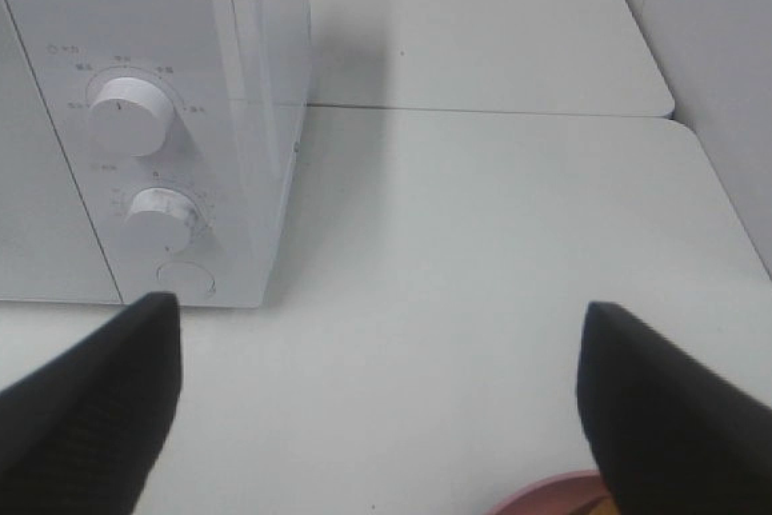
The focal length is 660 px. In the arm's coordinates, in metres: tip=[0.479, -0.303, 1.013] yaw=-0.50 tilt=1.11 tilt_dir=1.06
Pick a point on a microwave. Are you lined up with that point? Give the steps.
Microwave: pixel (136, 64)
Where the gripper would land if lowered straight down: below the image
Offset right in the image ≈ -0.111 m
Offset up in the image ≈ 0.192 m
Image right, in the arm's axes = (cos(yaw), sin(yaw)) = (cos(-0.50), sin(-0.50)) = (0.878, -0.479)
Image up, in the arm's axes = (-sin(yaw), cos(yaw)) = (0.479, 0.878)
Move = offset right × image right + offset up × image up = -0.111 × (0.878, -0.479) + 0.192 × (0.479, 0.878) = (-0.005, 0.222) m
Goal = tip + move = (0.479, -0.303) + (-0.005, 0.222) = (0.474, -0.081) m
Length of the move = √((-0.005)² + 0.222²) = 0.222 m
Lined up (within 0.02 m)? 0.222 ≥ 0.02, so no
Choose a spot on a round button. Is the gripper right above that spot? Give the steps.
Round button: pixel (134, 114)
Where the gripper would land if lowered straight down: below the image
Offset right in the image ≈ -0.112 m
Offset up in the image ≈ 0.177 m
Image right, in the arm's axes = (cos(yaw), sin(yaw)) = (cos(-0.50), sin(-0.50)) = (0.878, -0.479)
Image up, in the arm's axes = (-sin(yaw), cos(yaw)) = (0.479, 0.878)
Move = offset right × image right + offset up × image up = -0.112 × (0.878, -0.479) + 0.177 × (0.479, 0.878) = (-0.014, 0.209) m
Goal = tip + move = (0.479, -0.303) + (-0.014, 0.209) = (0.465, -0.094) m
Length of the move = √((-0.014)² + 0.209²) = 0.209 m
Lined up (within 0.02 m)? 0.209 ≥ 0.02, so no
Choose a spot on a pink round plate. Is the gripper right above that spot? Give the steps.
Pink round plate: pixel (563, 494)
Where the gripper would land if lowered straight down: below the image
Offset right in the image ≈ 0.108 m
Offset up in the image ≈ 0.055 m
Image right, in the arm's axes = (cos(yaw), sin(yaw)) = (cos(-0.50), sin(-0.50)) = (0.878, -0.479)
Image up, in the arm's axes = (-sin(yaw), cos(yaw)) = (0.479, 0.878)
Move = offset right × image right + offset up × image up = 0.108 × (0.878, -0.479) + 0.055 × (0.479, 0.878) = (0.121, -0.003) m
Goal = tip + move = (0.479, -0.303) + (0.121, -0.003) = (0.600, -0.306) m
Length of the move = √(0.121² + (-0.003)²) = 0.121 m
Lined up (within 0.02 m)? 0.121 ≥ 0.02, so no
